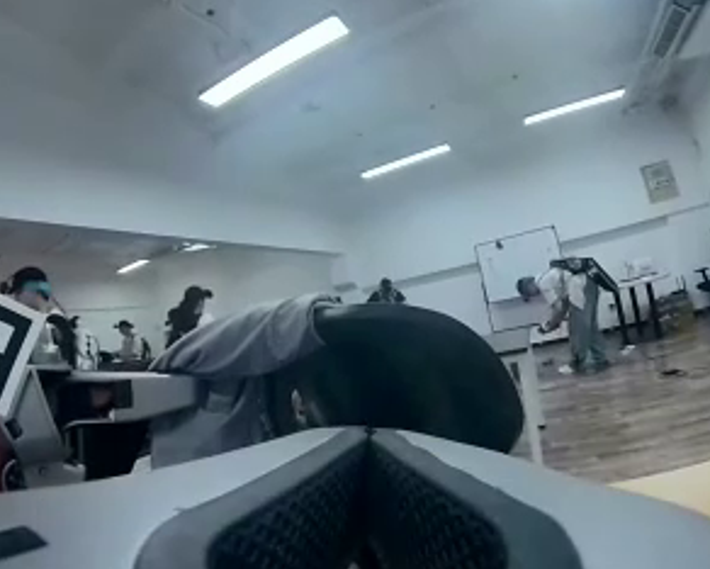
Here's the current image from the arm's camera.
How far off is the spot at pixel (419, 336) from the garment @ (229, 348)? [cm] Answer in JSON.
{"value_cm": 15}

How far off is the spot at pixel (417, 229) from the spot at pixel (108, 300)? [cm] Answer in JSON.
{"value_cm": 452}

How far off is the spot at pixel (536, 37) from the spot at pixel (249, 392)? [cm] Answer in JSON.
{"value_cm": 418}

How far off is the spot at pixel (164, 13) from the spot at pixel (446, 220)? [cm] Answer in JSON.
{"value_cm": 424}

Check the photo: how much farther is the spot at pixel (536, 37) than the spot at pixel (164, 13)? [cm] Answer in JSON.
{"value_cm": 69}

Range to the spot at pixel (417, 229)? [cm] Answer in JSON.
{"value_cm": 539}

